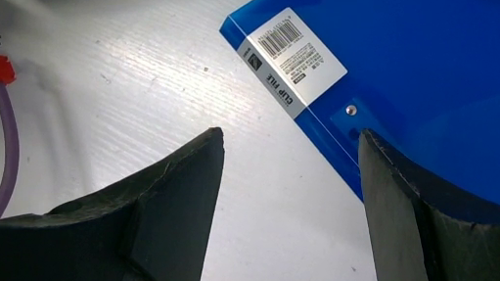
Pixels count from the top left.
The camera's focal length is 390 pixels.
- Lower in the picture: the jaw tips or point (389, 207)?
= point (389, 207)
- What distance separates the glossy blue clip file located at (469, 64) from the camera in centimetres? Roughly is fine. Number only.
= 31
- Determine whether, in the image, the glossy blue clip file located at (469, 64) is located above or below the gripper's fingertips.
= above
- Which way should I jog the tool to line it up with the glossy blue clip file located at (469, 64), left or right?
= right
